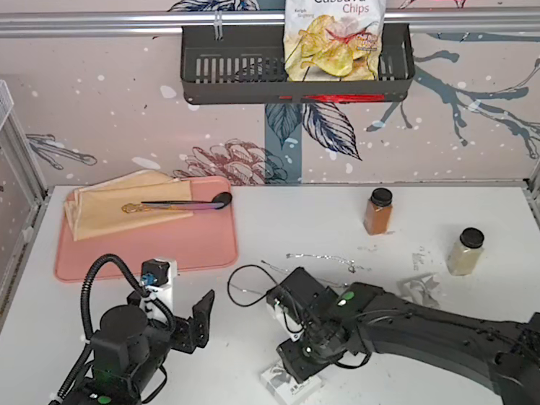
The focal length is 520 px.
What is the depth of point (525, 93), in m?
1.088
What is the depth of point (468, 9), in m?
0.952
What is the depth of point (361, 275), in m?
1.082
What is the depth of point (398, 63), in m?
0.950
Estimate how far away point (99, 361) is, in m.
0.628
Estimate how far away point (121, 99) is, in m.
1.096
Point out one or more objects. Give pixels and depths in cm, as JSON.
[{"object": "beige cloth", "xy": [94, 211], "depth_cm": 118.5}, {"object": "black wire basket", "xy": [222, 64], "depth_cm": 95.5}, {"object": "iridescent black spoon", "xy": [224, 200], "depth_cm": 118.1}, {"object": "orange spice jar", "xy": [378, 215], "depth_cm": 110.4}]
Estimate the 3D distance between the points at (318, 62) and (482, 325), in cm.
53.0
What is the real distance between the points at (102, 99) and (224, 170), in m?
0.316
